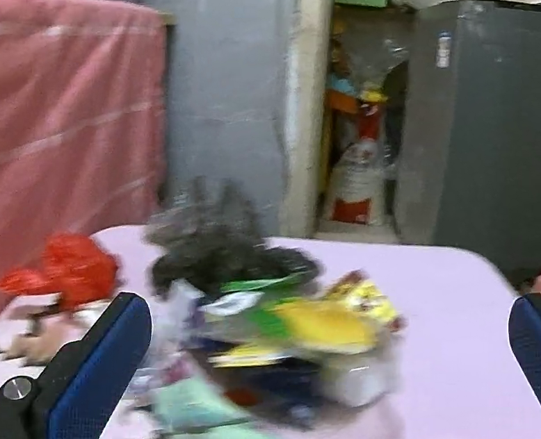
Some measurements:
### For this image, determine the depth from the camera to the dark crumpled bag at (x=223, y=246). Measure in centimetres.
33.4 centimeters

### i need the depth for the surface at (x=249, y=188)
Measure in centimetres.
75.2 centimeters

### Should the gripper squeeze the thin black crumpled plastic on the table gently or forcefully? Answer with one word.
Gently

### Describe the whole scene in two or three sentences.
A pale pinkish tabletop holds a messy pile of crumpled bags and wrappers in black, red, green, yellow and white. Behind it are a reddish-pink hanging cloth, a grey wall and an opening with a white and red sack inside. Dark blue gripper parts show at the left and right edges of the view.

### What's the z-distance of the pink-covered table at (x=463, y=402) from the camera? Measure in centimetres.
23.8 centimeters

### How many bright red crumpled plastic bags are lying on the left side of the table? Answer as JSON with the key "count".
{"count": 1}

